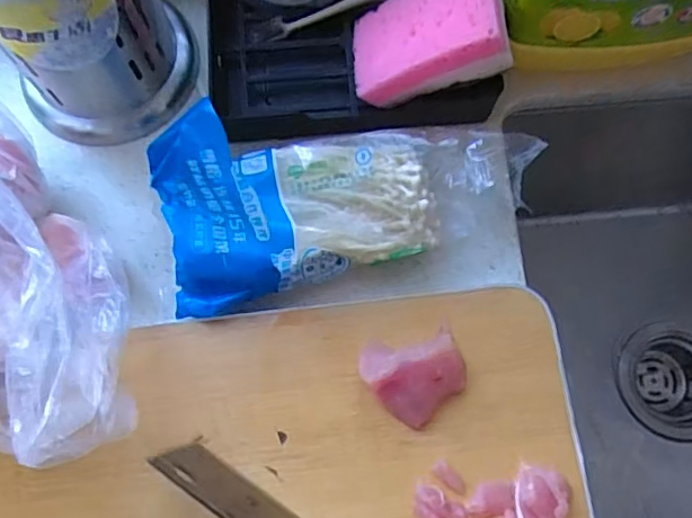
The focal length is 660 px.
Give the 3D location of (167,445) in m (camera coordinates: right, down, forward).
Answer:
(-0.102, 0.107, 0.378)

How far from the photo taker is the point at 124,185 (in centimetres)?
44.2

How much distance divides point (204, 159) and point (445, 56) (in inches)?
5.87

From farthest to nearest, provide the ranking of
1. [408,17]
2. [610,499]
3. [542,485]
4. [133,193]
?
1. [610,499]
2. [133,193]
3. [408,17]
4. [542,485]

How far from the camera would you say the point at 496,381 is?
0.39 m

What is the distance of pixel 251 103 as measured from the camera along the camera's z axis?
44.8 cm

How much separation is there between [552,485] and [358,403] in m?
0.12

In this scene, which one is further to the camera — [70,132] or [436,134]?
[70,132]

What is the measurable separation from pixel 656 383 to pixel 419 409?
1.287 feet

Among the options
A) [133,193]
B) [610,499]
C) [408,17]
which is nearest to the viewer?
[408,17]

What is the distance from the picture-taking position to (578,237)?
643mm

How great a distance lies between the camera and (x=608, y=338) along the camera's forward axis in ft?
2.05

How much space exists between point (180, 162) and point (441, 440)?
21.8cm

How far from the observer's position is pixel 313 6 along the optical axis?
1.452ft

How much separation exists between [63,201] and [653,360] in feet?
1.85

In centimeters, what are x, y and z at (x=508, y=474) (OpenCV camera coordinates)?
(9.2, 12.2, 37.2)

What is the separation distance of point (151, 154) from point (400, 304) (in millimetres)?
172

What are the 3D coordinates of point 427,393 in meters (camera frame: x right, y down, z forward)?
(0.046, 0.076, 0.374)

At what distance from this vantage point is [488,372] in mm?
390

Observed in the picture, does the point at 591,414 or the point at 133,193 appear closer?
the point at 133,193

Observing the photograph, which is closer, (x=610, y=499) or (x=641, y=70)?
(x=641, y=70)

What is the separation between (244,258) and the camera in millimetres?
377

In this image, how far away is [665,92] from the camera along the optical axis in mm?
468
